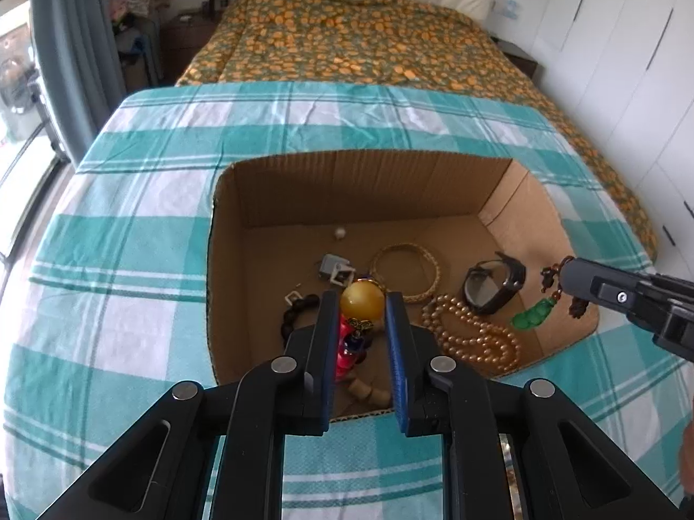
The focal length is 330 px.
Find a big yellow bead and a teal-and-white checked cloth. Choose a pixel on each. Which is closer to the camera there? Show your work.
Big yellow bead: pixel (363, 302), depth ~ 12.0 cm
Teal-and-white checked cloth: pixel (112, 330), depth ~ 22.1 cm
Compare the depths: 12.0 < 22.1
Answer: big yellow bead
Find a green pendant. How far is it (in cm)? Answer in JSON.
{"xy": [533, 316], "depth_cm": 22.6}
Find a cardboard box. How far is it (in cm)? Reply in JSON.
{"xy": [278, 209], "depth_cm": 29.9}
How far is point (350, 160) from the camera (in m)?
0.276
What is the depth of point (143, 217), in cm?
30.6
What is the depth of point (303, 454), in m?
0.194
